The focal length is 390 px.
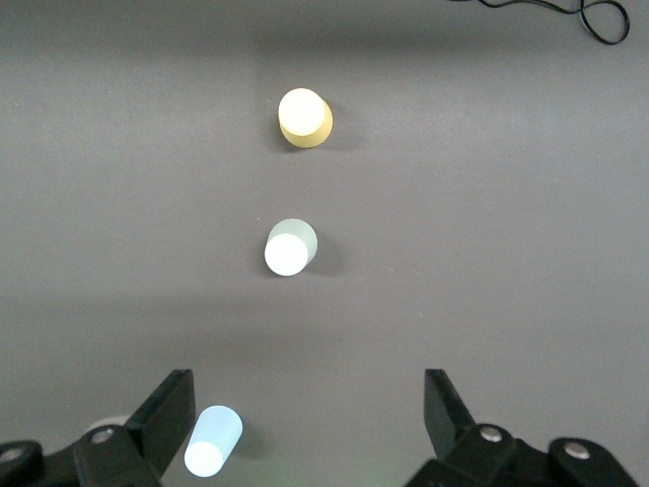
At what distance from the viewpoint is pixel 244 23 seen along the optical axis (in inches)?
21.36

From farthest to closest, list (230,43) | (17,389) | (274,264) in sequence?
(17,389) > (230,43) > (274,264)

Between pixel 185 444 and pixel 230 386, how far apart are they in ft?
0.457

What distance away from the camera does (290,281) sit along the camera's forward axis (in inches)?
23.85

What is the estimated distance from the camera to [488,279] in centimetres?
60.0

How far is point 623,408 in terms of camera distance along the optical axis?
0.633 meters

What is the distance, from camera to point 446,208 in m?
0.582

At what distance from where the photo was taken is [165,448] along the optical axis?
128mm

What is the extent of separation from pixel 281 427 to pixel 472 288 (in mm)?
384

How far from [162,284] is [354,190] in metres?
0.330

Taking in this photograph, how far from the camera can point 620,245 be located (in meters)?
0.586

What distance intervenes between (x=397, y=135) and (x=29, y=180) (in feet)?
1.814

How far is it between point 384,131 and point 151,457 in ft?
1.703

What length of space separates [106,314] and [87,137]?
0.894 feet

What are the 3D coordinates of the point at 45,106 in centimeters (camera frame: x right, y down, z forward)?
(-41.1, -20.3, 56.7)

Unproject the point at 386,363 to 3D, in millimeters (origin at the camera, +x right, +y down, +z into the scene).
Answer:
(95, 190, 627)

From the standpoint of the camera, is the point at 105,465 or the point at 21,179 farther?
the point at 21,179

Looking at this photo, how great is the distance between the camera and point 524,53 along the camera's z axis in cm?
54.3

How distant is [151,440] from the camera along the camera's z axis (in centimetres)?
11.8

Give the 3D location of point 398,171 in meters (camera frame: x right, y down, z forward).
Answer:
(0.104, -0.107, 0.574)

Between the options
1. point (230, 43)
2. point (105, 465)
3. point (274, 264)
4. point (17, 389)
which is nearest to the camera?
point (105, 465)

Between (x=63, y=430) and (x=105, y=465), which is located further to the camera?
(x=63, y=430)

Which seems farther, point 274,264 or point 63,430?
point 63,430
